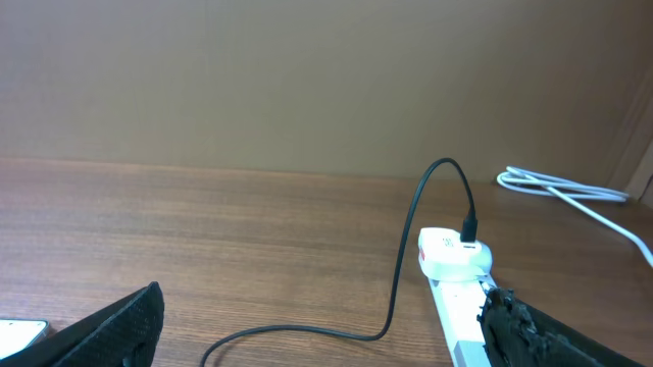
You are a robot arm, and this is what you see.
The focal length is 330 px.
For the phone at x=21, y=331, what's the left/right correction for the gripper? Centering the tool tip on the phone at x=21, y=331 calls for a sideways translation of 0.266m left.
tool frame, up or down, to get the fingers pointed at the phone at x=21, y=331 In gripper coordinates, the vertical direction toward the phone at x=21, y=331 is down.
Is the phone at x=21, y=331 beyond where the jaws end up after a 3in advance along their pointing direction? Yes
